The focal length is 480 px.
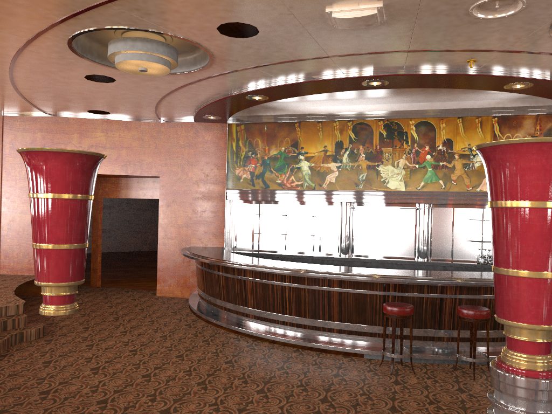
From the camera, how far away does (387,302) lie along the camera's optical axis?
5.95m

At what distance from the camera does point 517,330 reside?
1.62 m

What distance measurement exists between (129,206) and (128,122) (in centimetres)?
1129

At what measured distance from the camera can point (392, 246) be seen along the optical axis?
8.98 metres

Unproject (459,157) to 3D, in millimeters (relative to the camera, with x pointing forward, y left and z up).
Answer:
(8463, -3240, 1000)

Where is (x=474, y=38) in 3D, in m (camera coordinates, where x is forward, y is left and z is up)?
(4.88, -2.03, 1.79)

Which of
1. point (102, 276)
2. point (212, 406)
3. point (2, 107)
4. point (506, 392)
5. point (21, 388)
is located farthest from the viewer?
point (102, 276)

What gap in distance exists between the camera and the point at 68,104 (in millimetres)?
8534

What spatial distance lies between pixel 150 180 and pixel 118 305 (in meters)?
2.92

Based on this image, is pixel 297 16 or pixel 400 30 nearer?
pixel 297 16

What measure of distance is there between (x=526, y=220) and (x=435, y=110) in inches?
295

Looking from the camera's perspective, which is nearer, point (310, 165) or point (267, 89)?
point (267, 89)

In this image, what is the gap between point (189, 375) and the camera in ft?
16.8

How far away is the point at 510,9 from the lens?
425 centimetres

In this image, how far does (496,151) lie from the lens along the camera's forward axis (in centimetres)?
159

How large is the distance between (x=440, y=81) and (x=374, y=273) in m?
2.65

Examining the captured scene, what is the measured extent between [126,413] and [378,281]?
3266mm

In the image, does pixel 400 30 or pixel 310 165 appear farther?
pixel 310 165

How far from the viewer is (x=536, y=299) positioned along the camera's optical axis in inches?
61.2

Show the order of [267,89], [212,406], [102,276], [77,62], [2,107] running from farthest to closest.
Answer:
[102,276]
[2,107]
[267,89]
[77,62]
[212,406]

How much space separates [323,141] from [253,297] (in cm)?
368

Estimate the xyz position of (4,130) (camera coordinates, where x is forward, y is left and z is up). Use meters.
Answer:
(9.51, 5.40, 1.65)

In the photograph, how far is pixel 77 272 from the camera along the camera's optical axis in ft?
7.28
